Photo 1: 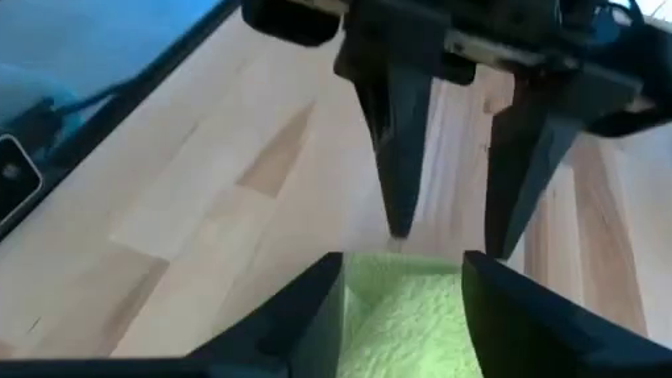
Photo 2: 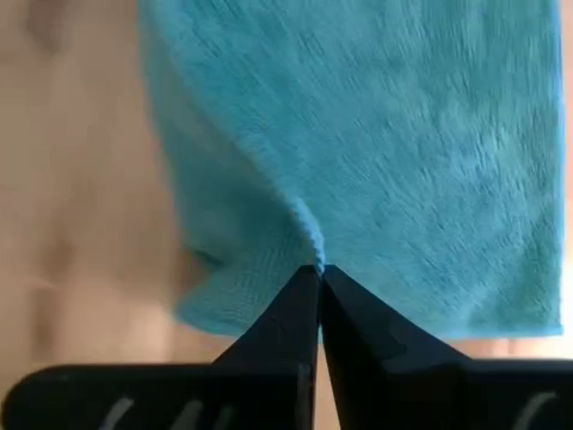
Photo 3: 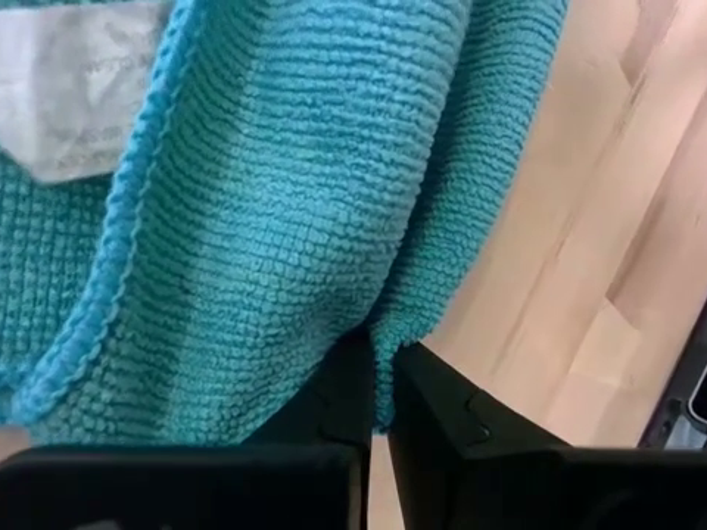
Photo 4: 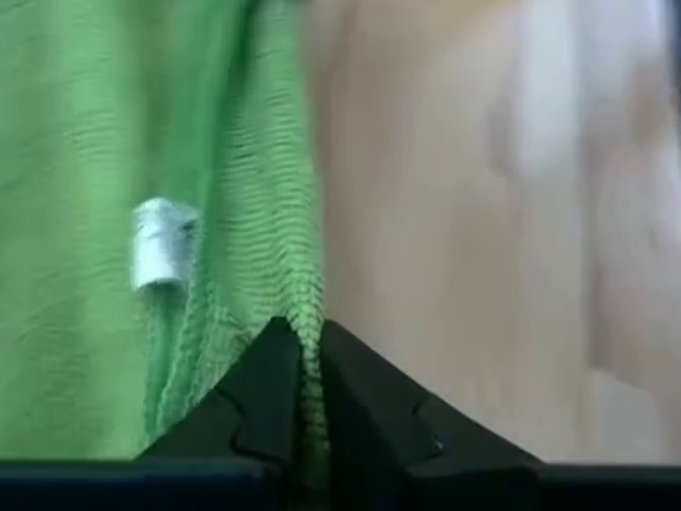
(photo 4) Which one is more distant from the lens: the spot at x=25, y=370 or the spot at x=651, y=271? spot at x=651, y=271
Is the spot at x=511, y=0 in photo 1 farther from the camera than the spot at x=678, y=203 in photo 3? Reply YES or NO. NO
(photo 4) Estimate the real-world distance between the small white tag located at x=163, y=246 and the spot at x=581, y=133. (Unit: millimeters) 214
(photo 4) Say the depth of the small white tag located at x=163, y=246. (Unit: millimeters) 111
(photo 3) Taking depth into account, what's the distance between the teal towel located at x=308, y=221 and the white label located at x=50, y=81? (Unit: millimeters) 44
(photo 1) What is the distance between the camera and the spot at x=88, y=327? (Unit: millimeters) 236
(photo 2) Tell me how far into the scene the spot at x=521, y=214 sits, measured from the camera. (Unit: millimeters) 204
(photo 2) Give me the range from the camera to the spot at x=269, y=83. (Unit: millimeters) 175
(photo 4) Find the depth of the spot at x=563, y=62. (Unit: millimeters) 275
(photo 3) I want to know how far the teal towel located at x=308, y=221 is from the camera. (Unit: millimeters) 85
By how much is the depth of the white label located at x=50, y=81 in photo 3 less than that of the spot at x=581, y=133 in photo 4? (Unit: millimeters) 198
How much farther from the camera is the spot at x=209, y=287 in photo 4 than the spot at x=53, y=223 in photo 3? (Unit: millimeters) 40
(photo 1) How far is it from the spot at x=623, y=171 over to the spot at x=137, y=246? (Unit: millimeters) 404
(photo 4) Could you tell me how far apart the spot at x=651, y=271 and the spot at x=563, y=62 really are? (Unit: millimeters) 101
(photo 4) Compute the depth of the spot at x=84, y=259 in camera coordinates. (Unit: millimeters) 111
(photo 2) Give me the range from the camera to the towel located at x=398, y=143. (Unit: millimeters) 188
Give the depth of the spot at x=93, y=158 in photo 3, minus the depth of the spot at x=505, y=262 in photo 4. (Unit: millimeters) -133
